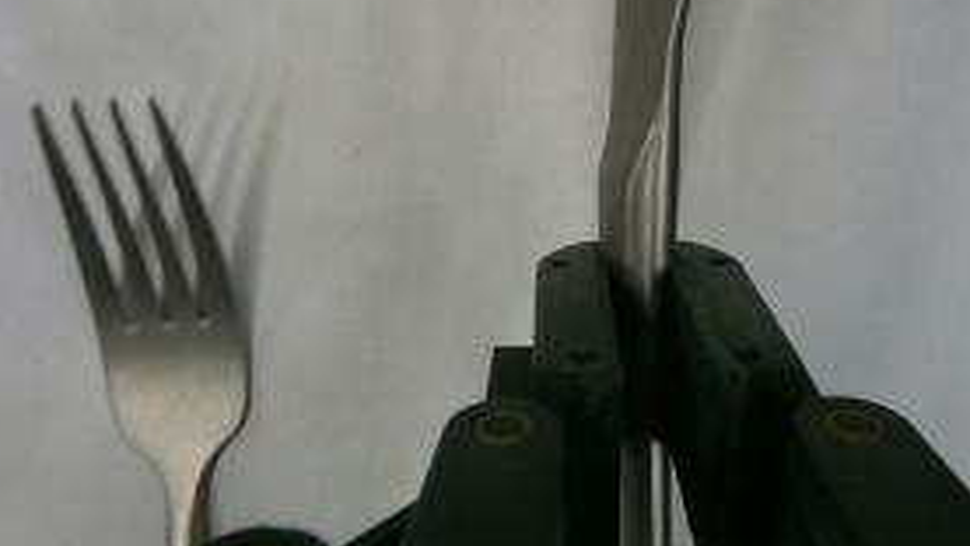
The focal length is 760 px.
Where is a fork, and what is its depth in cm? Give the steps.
Location: (176, 358)
Edge pixels: (101, 338), (233, 302)
Apparent size = sqrt((233 - 101)^2 + (338 - 302)^2) = 137 px
True size ≈ 2.3 cm
Depth = focal length * true size / apparent size = 760 * 2.3 / 137 = 12.8 cm
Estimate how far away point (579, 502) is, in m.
0.069
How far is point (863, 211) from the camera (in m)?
0.152
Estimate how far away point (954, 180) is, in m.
0.156
